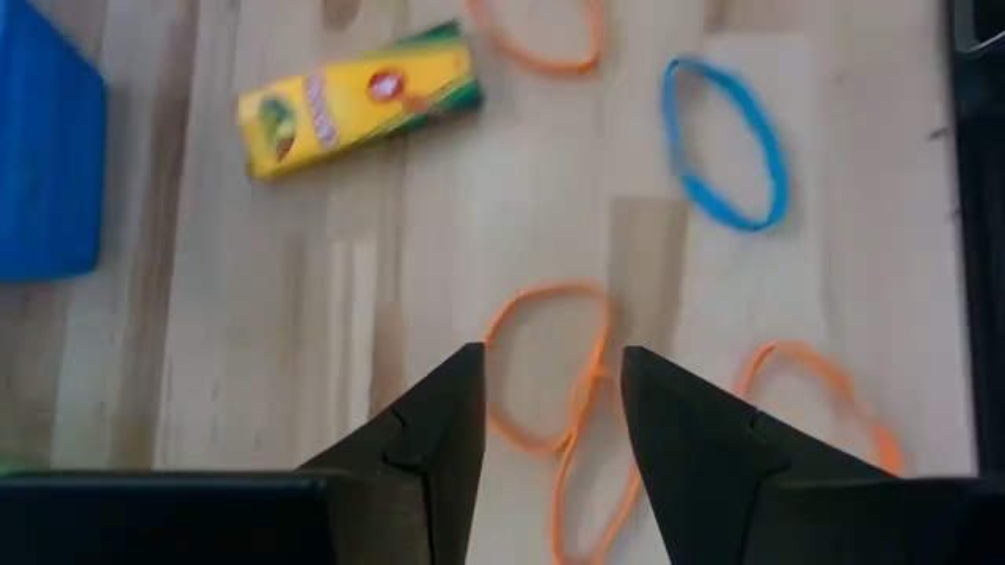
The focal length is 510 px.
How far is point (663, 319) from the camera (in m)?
0.198
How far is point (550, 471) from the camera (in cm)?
19.4
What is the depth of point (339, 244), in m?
0.210
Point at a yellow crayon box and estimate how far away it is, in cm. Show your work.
Position in the image: (374, 96)
Edge pixels: (244, 140), (470, 63)
Size in pixels = sqrt((470 - 244)^2 + (140 - 63)^2) = 239 px
True size: about 9.6 cm
Distance from the camera = focal length * true size / size in pixels = 510 * 9.6 / 239 = 20.5 cm
